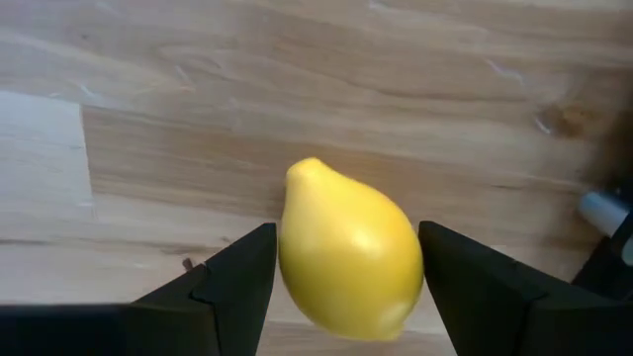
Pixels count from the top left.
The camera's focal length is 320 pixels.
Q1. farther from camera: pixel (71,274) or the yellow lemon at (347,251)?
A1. It would be pixel (71,274).

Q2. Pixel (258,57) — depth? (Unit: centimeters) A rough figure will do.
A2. The depth is 9cm.

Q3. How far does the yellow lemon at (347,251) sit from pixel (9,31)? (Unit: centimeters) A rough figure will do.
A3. 11cm

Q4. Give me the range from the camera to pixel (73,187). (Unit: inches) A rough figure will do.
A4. That's 4in.

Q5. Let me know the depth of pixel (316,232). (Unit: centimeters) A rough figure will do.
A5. It's roughly 9cm from the lens.

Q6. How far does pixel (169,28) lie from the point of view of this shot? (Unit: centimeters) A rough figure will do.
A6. About 9cm from the camera.

